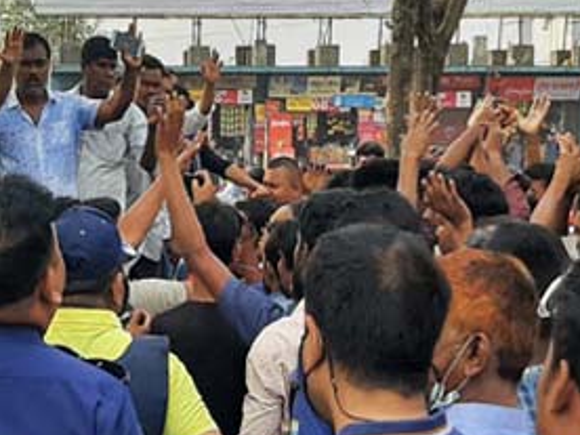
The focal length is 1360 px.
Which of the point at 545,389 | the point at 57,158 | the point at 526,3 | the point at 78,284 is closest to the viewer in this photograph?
the point at 545,389

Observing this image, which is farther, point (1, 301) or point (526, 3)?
point (526, 3)

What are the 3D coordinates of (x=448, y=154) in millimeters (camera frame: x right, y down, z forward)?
(701, -281, 6188)

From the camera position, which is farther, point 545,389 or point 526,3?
point 526,3

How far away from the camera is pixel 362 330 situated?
228cm

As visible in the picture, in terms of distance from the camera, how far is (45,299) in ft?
9.03

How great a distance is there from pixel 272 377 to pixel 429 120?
1986 millimetres

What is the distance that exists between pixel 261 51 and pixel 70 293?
100 feet

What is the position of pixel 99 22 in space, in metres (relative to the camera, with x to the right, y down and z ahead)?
(-4.38, -4.52, 31.24)

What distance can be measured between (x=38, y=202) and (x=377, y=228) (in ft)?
2.51

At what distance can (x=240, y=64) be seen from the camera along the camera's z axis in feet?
110

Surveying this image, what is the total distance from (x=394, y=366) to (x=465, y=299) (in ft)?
1.59

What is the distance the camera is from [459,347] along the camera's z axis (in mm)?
2680

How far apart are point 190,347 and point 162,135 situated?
71cm

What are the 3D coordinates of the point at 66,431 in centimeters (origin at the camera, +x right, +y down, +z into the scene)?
(-43, 41, 257)

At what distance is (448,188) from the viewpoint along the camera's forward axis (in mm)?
4707

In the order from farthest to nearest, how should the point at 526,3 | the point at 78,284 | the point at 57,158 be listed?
the point at 526,3, the point at 57,158, the point at 78,284

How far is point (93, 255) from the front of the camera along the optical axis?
125 inches

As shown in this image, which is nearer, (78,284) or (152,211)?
(78,284)

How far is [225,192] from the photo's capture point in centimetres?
1068

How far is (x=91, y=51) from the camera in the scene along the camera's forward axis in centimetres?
690

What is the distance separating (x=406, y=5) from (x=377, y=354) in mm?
7699

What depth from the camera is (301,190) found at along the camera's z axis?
922cm
